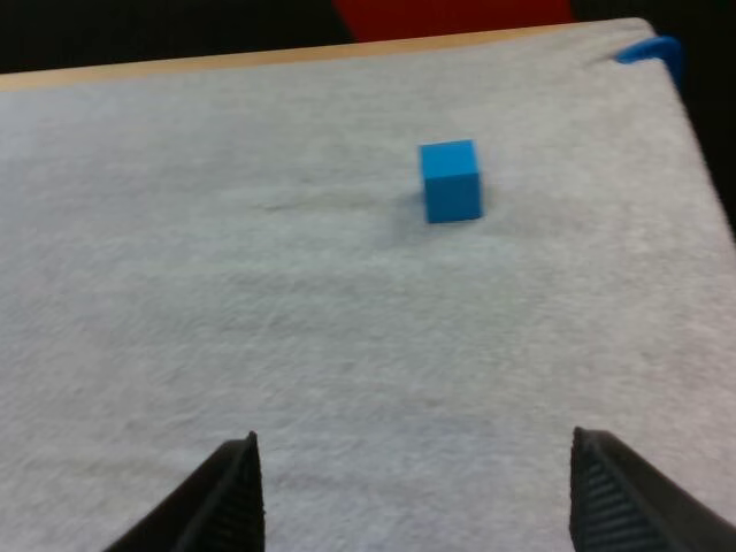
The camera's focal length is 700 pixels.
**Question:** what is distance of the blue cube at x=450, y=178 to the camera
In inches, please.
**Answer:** Its depth is about 18.7 in.

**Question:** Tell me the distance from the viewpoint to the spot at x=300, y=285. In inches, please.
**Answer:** Looks like 18.6 in.

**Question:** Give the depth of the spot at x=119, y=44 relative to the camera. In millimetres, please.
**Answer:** Estimated at 1062 mm.

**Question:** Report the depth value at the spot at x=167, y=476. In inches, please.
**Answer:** The spot at x=167, y=476 sits about 15.1 in away.

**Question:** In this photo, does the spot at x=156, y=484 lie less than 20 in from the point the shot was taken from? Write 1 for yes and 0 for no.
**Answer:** 1

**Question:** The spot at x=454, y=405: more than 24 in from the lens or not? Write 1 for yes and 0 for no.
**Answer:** 0

